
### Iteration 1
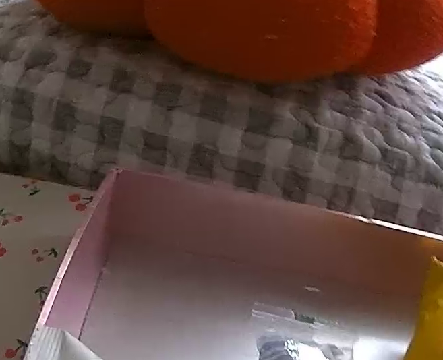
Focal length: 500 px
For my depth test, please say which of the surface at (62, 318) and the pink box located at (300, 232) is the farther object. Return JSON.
{"answer": "pink box located at (300, 232)"}

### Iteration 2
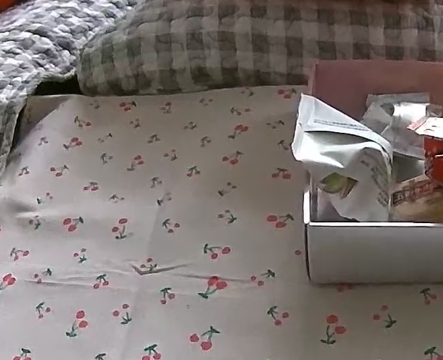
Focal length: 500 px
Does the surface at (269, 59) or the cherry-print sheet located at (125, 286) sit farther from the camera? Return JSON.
{"answer": "surface at (269, 59)"}
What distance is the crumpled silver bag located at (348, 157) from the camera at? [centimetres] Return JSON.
{"answer_cm": 27.8}
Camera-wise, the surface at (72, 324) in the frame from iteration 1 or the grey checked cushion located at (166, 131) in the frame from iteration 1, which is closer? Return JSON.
{"answer": "surface at (72, 324) in the frame from iteration 1"}
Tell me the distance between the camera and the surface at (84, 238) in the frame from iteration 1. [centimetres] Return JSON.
{"answer_cm": 21.3}
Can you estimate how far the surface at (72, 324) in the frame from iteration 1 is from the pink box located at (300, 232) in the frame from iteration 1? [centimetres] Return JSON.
{"answer_cm": 13.0}
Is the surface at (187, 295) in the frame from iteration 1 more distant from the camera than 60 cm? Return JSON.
{"answer": false}
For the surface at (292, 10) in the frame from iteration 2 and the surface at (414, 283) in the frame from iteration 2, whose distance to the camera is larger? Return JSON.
{"answer": "surface at (292, 10) in the frame from iteration 2"}
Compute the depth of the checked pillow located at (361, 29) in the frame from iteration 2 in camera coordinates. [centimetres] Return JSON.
{"answer_cm": 43.3}
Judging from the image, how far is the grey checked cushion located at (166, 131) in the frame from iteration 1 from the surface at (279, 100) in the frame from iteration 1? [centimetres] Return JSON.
{"answer_cm": 7.6}
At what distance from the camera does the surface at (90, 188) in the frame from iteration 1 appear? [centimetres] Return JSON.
{"answer_cm": 31.2}
